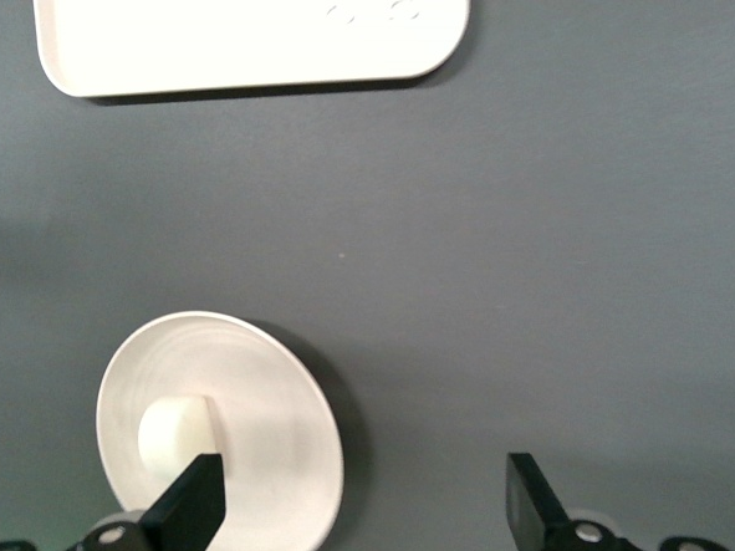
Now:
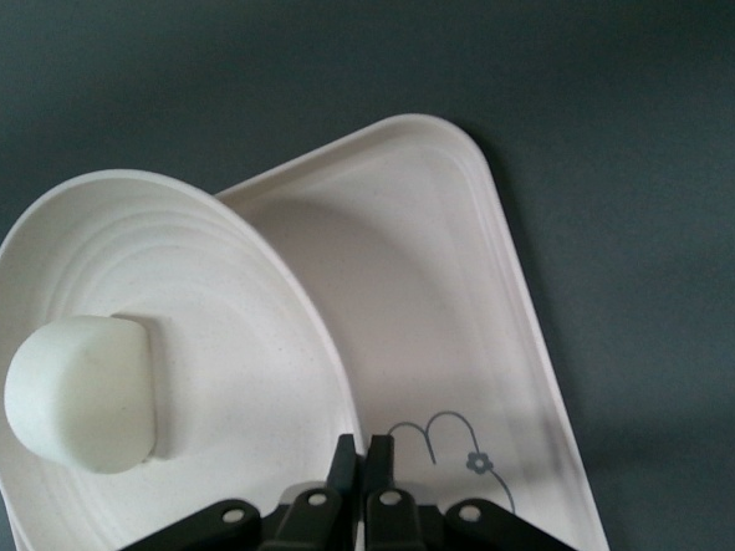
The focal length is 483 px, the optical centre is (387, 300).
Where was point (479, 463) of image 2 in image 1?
out of view
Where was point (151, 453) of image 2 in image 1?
out of view
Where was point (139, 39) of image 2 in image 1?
out of view
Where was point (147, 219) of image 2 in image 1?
out of view
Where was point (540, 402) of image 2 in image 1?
out of view
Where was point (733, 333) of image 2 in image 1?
out of view
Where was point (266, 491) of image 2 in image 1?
out of view
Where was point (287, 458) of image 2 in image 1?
out of view
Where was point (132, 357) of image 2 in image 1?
out of view
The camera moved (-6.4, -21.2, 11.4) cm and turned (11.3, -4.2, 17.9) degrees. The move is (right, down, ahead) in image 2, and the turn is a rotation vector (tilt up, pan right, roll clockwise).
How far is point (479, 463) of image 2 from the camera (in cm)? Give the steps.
Match in image 1: out of view, so can't triangulate
Estimated depth ≈ 20.4 cm
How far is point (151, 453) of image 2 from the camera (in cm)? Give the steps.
Match in image 1: out of view, so can't triangulate
Estimated depth ≈ 19.8 cm
